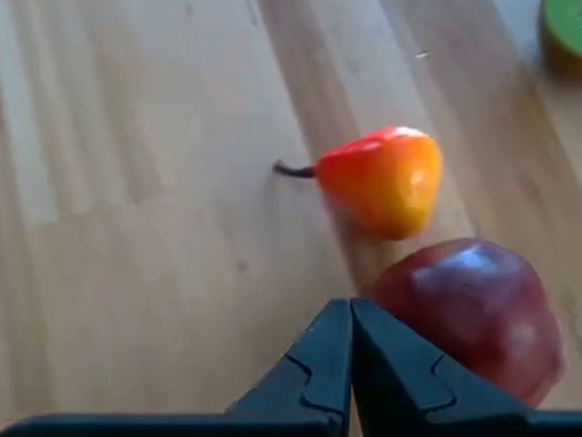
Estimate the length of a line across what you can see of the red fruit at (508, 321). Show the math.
Actual size ≈ 4.7 cm
Edges: (411, 254), (565, 361)
Apparent size = √((565 − 411)² + (361 − 254)²) = 188 px
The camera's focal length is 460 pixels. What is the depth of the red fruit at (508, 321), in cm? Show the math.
Depth = focal length × actual size ÷ apparent size = 460 × 4.7 ÷ 188 = 11.5 cm
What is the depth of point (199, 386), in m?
0.12
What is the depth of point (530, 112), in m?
0.16
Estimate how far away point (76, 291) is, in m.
0.13
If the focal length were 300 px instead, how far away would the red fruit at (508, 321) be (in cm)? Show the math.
Depth = focal length × actual size ÷ apparent size = 300 × 4.7 ÷ 188 = 7.5 cm
